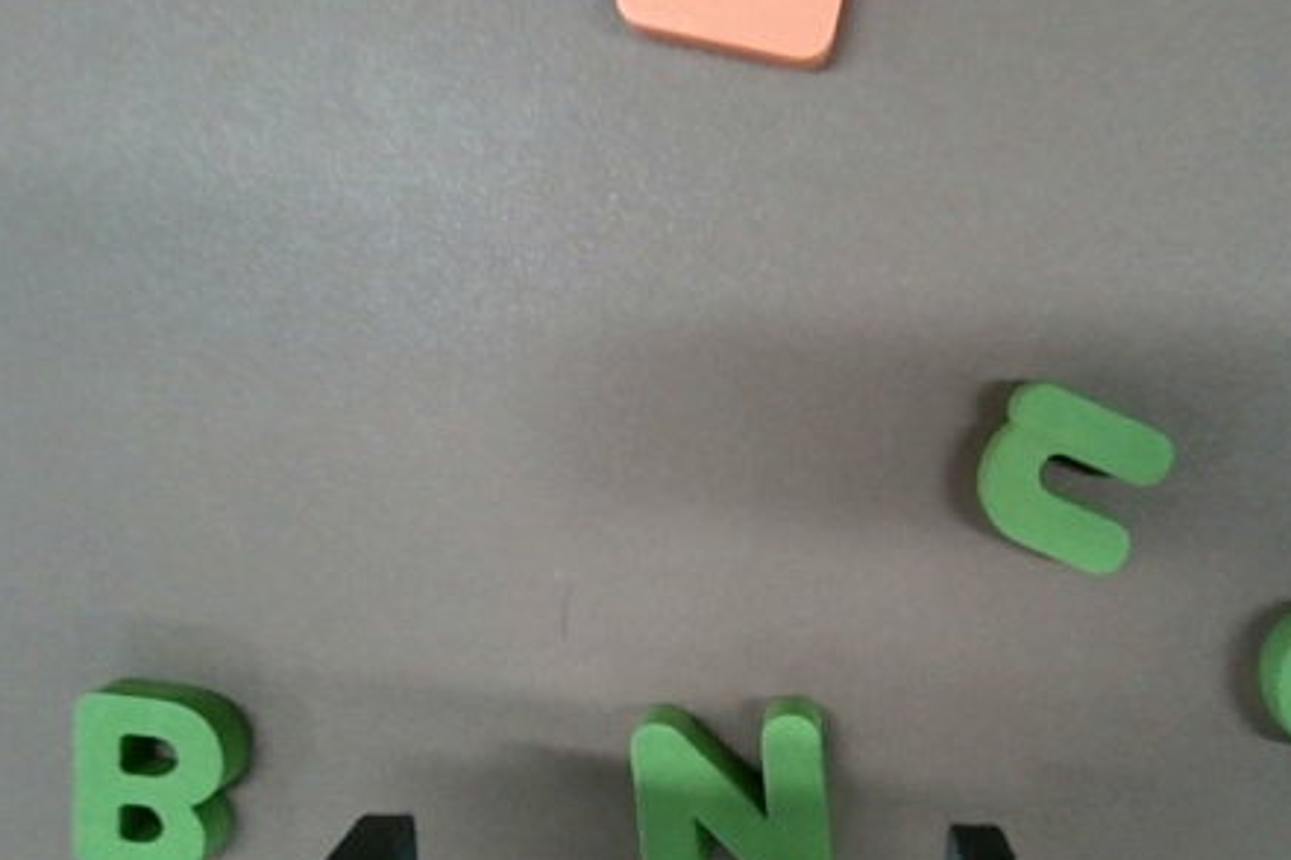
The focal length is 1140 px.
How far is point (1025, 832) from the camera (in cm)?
18.3
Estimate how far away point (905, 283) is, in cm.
17.2
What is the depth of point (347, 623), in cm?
18.4
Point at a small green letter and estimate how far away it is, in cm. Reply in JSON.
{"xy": [165, 749], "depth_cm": 18.9}
